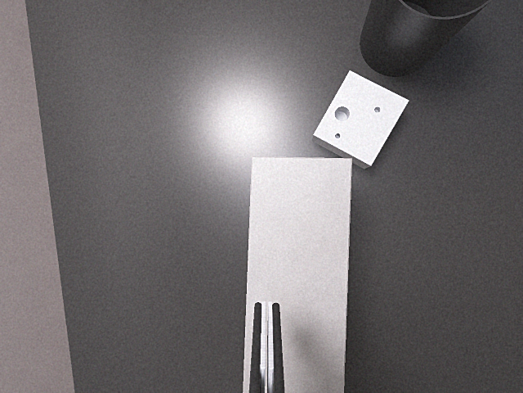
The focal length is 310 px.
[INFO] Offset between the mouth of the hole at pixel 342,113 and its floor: 15 mm
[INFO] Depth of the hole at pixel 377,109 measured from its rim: 7 mm
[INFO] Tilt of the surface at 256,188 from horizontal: 1°
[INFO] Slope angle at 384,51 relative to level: 88°
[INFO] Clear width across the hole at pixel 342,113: 12 mm
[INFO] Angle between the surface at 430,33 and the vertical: 2°
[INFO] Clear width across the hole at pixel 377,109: 5 mm
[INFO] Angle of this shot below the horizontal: 83°
